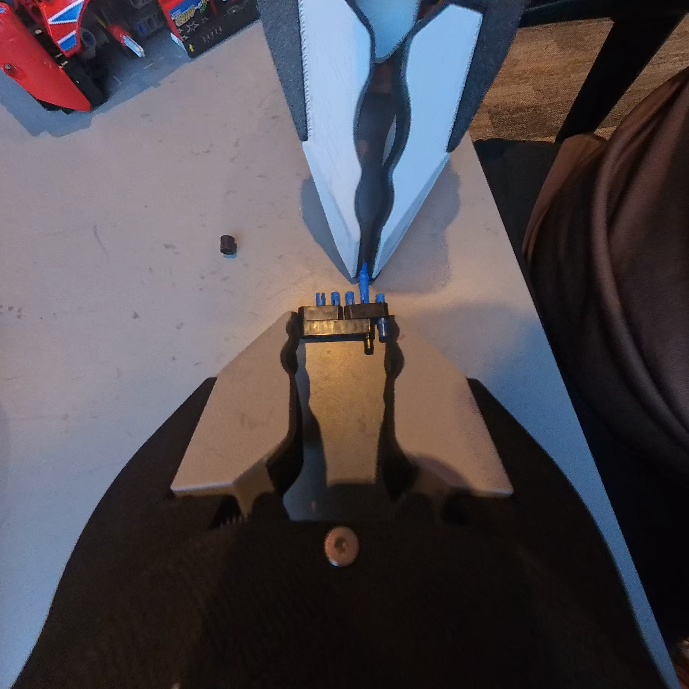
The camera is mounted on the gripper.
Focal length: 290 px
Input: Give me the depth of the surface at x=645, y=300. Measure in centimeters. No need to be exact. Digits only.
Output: 17
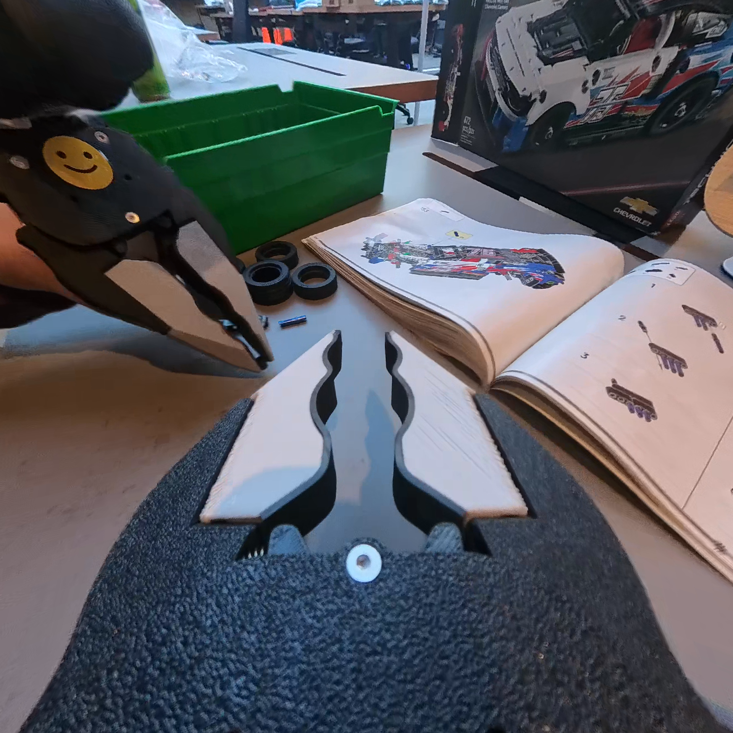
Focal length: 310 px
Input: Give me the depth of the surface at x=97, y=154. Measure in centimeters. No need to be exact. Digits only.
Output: 16
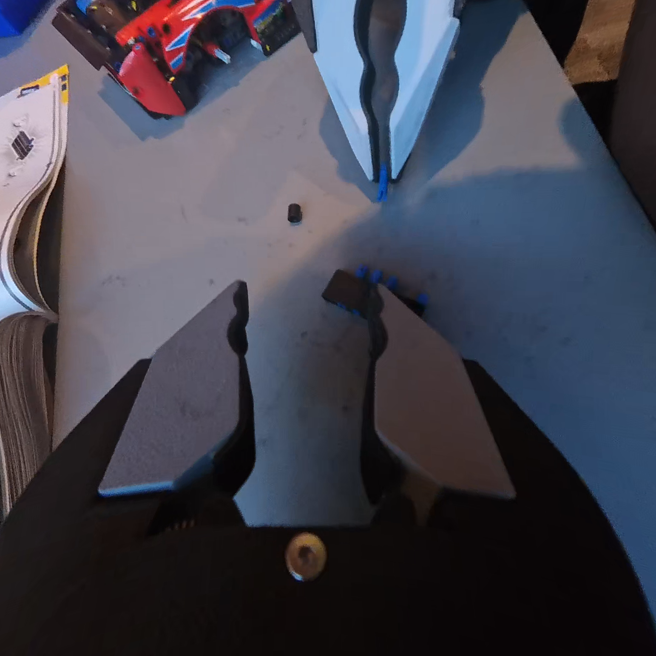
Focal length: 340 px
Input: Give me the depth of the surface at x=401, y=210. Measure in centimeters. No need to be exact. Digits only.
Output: 18
